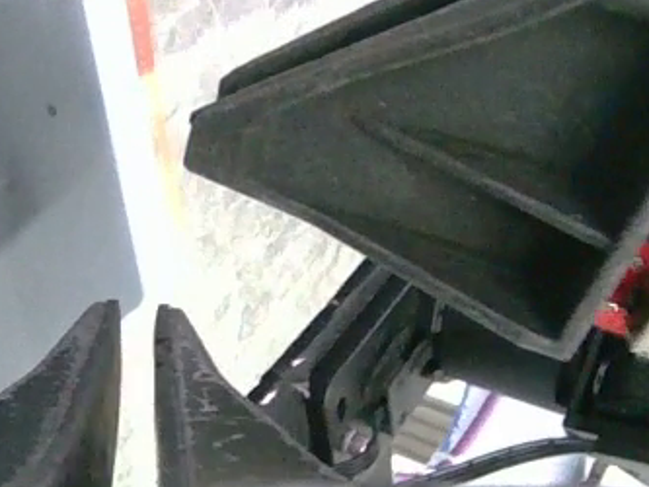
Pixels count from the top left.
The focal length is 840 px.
Which is more close to camera, pixel (271, 376) or pixel (271, 193)? Format: JSON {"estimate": "pixel (271, 193)"}
Please report the distance between the lens and pixel (176, 324). I need it in centimetres. Format: JSON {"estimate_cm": 12.8}
Can you tell how far pixel (589, 193) is from the camera? I need it in centimetres. Format: JSON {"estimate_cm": 15.3}
Estimate how far pixel (176, 209) lies from pixel (176, 324) in the physical scene. I need it in centimetres. Format: JSON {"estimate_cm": 10.0}
Estimate depth: pixel (597, 300). I need it in centimetres. Format: JSON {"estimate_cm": 15.3}
Say the depth of pixel (176, 209). I need it in centimetres. Format: JSON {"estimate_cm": 22.4}
From this vantage point, how far off is pixel (90, 63)? I need it in centimetres. Format: JSON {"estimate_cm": 18.2}
